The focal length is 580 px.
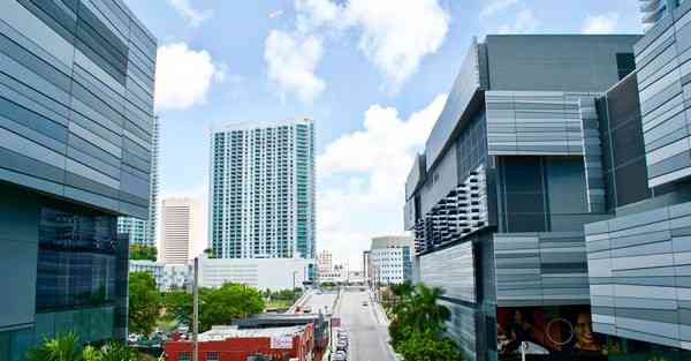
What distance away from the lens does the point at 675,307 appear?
24469 millimetres

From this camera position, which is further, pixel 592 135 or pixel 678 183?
pixel 592 135

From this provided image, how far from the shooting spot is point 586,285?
131 feet

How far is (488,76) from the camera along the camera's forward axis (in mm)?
41344

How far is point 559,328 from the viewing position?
40812mm

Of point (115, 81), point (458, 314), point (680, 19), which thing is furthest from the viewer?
point (458, 314)

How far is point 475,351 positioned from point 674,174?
2524 centimetres

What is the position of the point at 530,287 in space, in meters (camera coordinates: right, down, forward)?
(12.76, 7.39, 39.78)

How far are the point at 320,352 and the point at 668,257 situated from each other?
50755 mm

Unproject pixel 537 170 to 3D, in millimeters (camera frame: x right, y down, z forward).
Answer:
(13929, -753, 41875)

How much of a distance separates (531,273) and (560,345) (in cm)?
585

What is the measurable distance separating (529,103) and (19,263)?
3311 centimetres

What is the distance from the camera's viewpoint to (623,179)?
33.8m

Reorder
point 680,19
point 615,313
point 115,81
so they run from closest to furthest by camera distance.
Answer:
point 680,19 → point 615,313 → point 115,81

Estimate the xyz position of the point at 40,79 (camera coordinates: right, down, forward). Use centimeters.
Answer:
(-1449, -482, 2742)

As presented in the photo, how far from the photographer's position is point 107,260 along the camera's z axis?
40.3 metres

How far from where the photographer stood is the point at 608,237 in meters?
30.4

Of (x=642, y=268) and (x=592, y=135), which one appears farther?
(x=592, y=135)

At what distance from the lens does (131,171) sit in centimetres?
3791

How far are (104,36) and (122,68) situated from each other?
2910mm

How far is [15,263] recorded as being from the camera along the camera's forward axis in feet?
94.6

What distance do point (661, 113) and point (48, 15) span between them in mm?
29349

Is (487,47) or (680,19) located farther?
(487,47)
